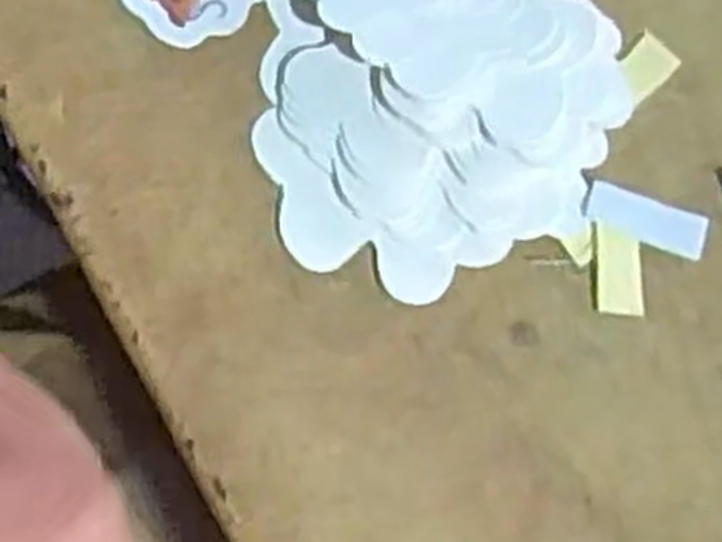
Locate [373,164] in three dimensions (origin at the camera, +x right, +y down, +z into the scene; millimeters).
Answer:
(3, -26, 286)

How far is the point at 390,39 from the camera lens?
0.289m

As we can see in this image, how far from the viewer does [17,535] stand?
18.3cm

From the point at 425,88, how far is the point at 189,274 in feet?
0.238

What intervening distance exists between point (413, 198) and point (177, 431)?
7.8 centimetres

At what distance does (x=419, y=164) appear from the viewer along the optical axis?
28.4cm

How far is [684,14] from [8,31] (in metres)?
0.173

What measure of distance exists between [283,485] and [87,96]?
0.106m

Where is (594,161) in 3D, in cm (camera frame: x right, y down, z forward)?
(5.6, -2.7, 29.1)

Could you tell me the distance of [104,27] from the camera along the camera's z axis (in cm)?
29.2

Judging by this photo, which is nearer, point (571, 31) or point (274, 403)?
point (274, 403)

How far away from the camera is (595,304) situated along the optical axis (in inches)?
11.13

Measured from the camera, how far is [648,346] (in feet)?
0.914

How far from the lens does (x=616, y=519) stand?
266 mm

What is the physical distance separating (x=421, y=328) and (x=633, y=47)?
94mm

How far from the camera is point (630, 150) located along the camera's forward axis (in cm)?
29.6

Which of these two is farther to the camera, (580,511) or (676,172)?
(676,172)

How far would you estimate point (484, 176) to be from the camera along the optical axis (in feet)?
0.929

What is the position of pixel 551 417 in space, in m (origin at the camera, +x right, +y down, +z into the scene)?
(0.042, 0.033, 0.273)

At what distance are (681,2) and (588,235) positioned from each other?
0.241ft
